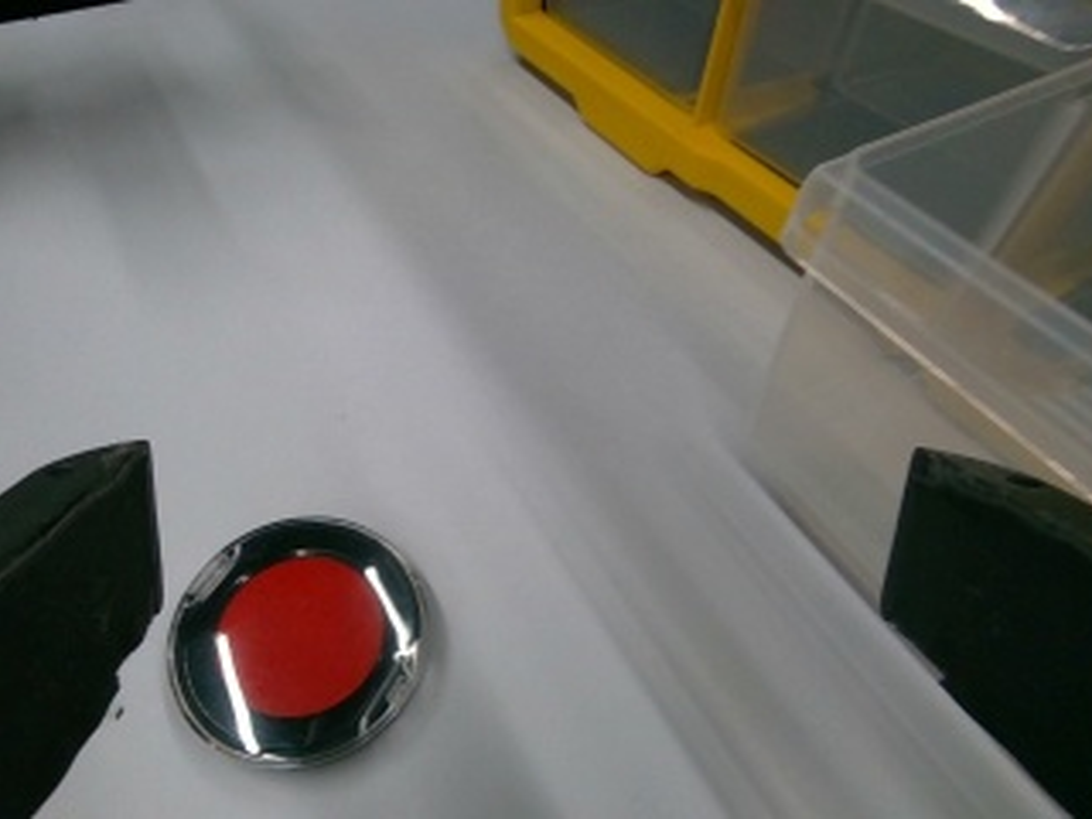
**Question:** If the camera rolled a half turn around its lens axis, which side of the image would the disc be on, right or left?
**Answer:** right

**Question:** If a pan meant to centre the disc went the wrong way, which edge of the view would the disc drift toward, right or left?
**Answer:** left

